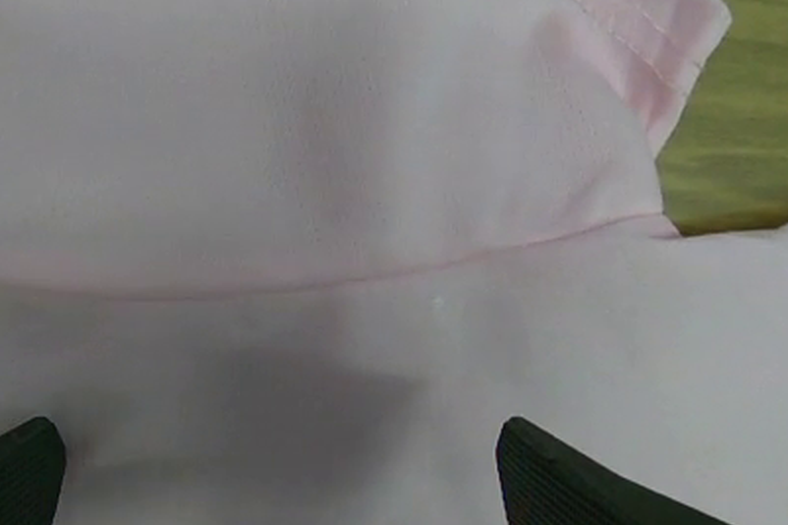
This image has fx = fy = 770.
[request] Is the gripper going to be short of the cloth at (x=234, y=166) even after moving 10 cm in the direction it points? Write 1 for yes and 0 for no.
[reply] 0
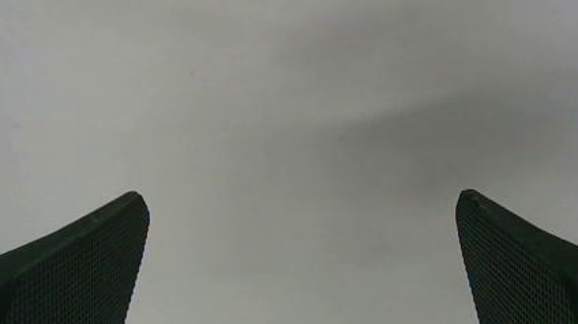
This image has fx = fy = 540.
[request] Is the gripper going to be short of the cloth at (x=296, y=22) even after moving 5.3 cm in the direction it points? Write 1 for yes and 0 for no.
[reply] 1
